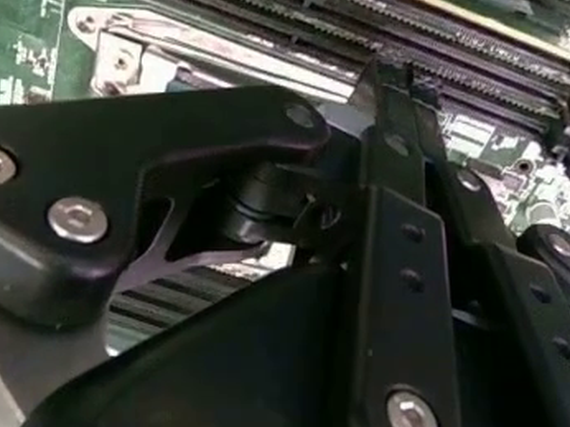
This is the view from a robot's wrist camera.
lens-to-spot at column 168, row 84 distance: 17.5 cm
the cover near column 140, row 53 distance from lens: 17.1 cm
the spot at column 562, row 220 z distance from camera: 18.7 cm
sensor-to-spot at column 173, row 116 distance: 9.6 cm
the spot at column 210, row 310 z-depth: 7.7 cm
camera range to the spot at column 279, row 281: 8.4 cm
